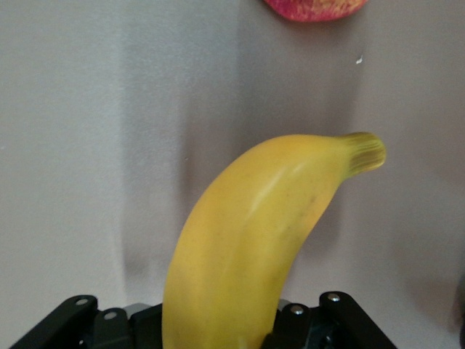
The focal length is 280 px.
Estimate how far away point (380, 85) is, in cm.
15.9
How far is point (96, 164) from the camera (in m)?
0.15
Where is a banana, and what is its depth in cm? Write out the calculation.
Pixel: (248, 227)
Endpoints: (201, 196), (294, 258)
Apparent span = √((294 − 201)² + (258 − 196)²) = 112 px
True span ≈ 4.1 cm
Depth = focal length × true span / apparent span = 280 × 4.1 / 112 = 10.2 cm
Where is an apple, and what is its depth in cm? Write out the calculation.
Pixel: (317, 14)
Endpoints: (275, 10), (357, 10)
Apparent span = 357 − 275 = 82 px
True span ≈ 4.3 cm
Depth = focal length × true span / apparent span = 280 × 4.3 / 82 = 14.7 cm
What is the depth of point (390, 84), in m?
0.16
